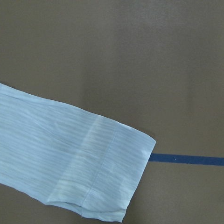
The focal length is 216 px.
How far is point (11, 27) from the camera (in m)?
0.270
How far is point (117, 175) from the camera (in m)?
0.262
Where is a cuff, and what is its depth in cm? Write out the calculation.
Pixel: (103, 182)
Opposite edges: (99, 168), (137, 185)
Size in pixels = √((137 − 99)² + (185 − 168)²) = 42 px
Actual size ≈ 5.0 cm
Depth = focal length × actual size ÷ size in pixels = 216 × 5.0 ÷ 42 = 25.7 cm
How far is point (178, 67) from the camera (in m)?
0.263
